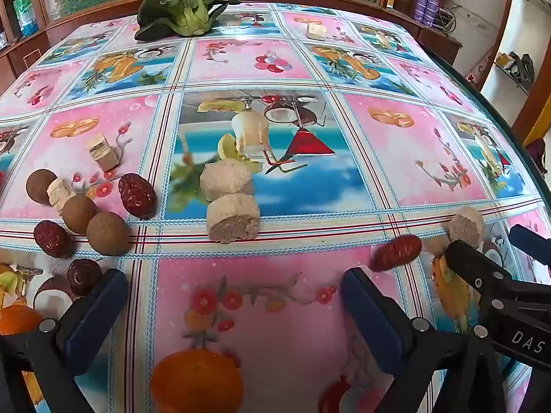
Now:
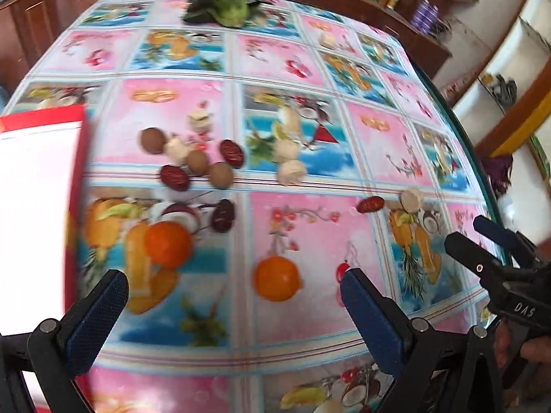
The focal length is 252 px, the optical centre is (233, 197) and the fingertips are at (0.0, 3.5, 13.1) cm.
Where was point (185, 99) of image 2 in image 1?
[105, 125]
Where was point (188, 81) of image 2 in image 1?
[118, 102]
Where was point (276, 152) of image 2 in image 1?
[205, 184]
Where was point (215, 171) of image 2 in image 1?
[89, 229]
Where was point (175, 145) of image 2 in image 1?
[55, 191]
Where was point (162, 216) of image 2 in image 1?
[38, 295]
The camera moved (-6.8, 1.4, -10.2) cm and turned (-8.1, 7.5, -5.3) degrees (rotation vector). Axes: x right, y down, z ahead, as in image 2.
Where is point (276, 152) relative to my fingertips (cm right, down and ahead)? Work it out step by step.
Match in image 1: (205, 184)
Lens distortion: small
Corrected for the turn = (205, 184) rotated by (8.1, -7.5, 5.3) degrees = (173, 143)
Disparity in x = 173 - 276 = -103 px
Pixels from centre = 173 - 233 = -60 px
Depth = (focal length · move right - pixels from centre · move ahead) / disparity = (252 · (-6.8) - (-60) · (-10.2)) / (-103) = (-1713.6 - 612) / (-103) = -2325.6 / (-103) = 22.6 cm
Right of the camera = (x - centre x) · depth / focal length = (276 - 233) · 22.6 / 252 = 3.9 cm
Down from the camera = (y - centre y) · depth / focal length = (152 - 197) · 22.6 / 252 = -4.0 cm
Offset = (right, down, depth) - fingertips = (3.9, -4.0, 22.6) - (0.0, 3.5, 13.1) = (3.9, -7.5, 9.5) cm
If I closed now, would that point be between the fingertips? no
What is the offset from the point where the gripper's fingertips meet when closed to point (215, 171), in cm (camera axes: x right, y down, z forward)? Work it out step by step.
Match in image 1: (89, 229)
Lens distortion: large, but it has little effect on this depth
Corrected for the turn = (89, 229) rotated by (8.1, -7.5, 5.3) degrees = (41, 178)
Disparity in x = 41 - 215 = -174 px
Pixels from centre = 41 - 233 = -192 px
Depth = (focal length · move right - pixels from centre · move ahead) / disparity = (252 · (-6.8) - (-192) · (-10.2)) / (-174) = (-1713.6 - 1958.4) / (-174) = -3672 / (-174) = 21.1 cm
Right of the camera = (x - centre x) · depth / focal length = (215 - 233) · 21.1 / 252 = -1.5 cm
Down from the camera = (y - centre y) · depth / focal length = (171 - 197) · 21.1 / 252 = -2.2 cm
Offset = (right, down, depth) - fingertips = (-1.5, -2.2, 21.1) - (0.0, 3.5, 13.1) = (-1.5, -5.7, 8.0) cm
If I closed now, would that point be between the fingertips? no
